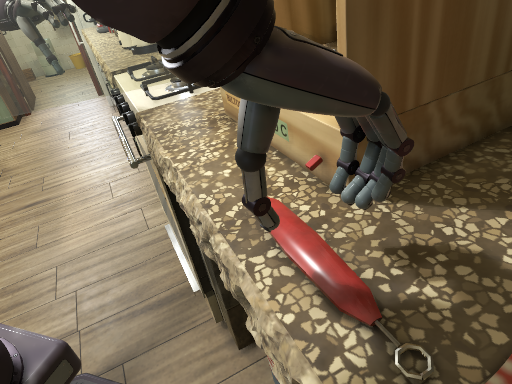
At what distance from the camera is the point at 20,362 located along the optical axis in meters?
0.54

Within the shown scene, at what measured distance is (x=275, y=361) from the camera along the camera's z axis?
0.32 m

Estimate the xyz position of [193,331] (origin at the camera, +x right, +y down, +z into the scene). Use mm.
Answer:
(-245, 548, 1356)

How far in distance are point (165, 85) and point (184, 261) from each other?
70.5 cm

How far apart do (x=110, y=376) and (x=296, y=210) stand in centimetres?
121.1

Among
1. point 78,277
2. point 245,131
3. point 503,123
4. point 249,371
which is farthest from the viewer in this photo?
point 78,277

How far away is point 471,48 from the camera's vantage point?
38.6cm

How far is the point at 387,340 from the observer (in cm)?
25.7

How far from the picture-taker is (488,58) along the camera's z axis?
0.41 meters

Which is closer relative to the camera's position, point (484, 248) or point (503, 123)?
point (484, 248)

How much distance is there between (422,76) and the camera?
0.37 meters

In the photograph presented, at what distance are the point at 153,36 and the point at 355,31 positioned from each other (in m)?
0.22

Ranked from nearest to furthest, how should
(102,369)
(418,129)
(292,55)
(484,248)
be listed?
(292,55) < (484,248) < (418,129) < (102,369)

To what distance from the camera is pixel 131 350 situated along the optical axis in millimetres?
1330

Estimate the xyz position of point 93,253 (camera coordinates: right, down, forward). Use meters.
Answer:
(-0.882, 0.334, 1.874)

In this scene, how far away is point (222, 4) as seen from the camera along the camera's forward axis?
0.480ft

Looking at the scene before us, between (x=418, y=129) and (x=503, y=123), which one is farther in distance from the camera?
(x=503, y=123)

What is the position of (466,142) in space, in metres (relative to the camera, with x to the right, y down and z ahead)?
(0.280, -0.066, 0.460)

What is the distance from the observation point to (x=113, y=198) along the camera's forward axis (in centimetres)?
234.4

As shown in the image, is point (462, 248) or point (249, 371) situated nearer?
point (462, 248)

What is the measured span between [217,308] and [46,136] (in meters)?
3.38

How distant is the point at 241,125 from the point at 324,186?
23.1 centimetres

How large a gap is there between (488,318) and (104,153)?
10.481ft
